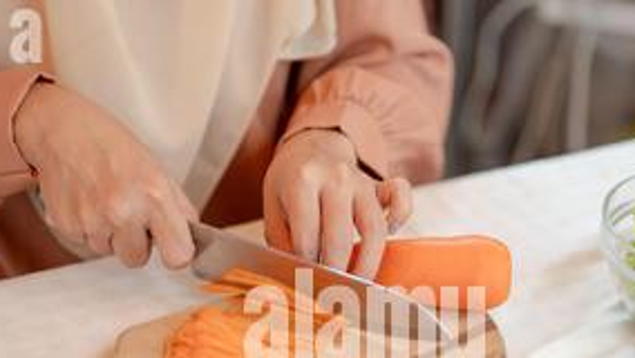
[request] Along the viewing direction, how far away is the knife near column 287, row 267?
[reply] The camera is 47.7 in from the knife near column 287, row 267.
